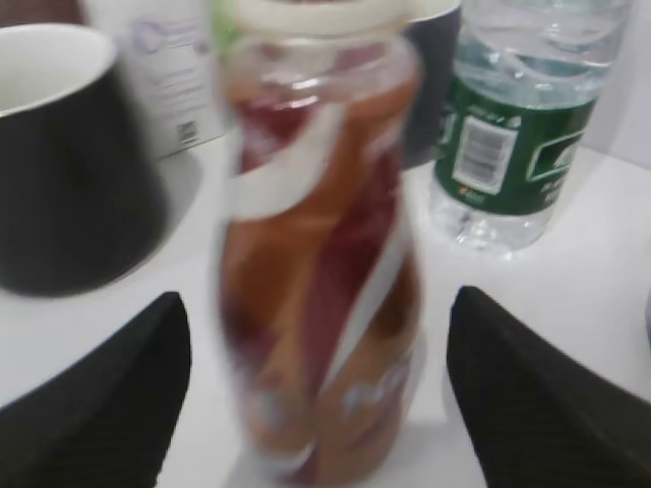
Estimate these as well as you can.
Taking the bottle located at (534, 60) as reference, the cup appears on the left side in the photo.
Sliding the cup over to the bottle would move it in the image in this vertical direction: up.
